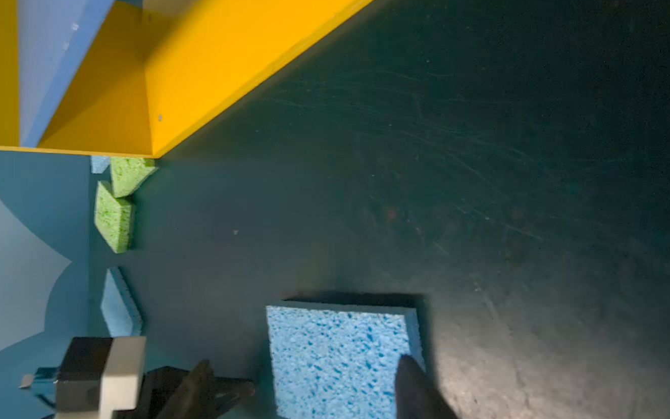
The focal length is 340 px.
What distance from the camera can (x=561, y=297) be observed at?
17.0 cm

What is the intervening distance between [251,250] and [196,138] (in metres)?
0.146

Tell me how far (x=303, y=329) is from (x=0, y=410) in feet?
2.488

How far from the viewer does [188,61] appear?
34.7 centimetres

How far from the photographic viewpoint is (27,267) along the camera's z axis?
0.610 meters

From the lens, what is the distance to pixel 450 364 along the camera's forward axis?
202 millimetres

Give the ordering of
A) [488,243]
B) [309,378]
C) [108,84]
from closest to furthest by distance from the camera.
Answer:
[488,243], [309,378], [108,84]

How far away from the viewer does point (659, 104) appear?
14.6cm

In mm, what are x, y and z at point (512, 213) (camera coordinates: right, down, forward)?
(85, 1, 179)

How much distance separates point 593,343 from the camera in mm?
164

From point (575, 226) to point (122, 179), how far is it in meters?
0.504

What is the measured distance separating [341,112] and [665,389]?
0.649ft

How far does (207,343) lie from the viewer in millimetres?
360

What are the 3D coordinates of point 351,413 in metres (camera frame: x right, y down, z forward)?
(0.009, 0.118, 0.225)

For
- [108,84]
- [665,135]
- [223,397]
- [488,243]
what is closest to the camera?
[665,135]

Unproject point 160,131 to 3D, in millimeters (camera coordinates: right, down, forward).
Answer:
(-217, -91, 394)

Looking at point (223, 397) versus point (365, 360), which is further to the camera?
point (223, 397)

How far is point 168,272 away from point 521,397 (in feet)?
1.239

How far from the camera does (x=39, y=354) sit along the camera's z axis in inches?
25.32

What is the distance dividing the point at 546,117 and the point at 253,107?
220mm

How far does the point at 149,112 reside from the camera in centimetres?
41.0

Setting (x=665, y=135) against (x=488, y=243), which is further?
(x=488, y=243)

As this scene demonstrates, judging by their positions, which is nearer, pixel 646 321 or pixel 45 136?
pixel 646 321
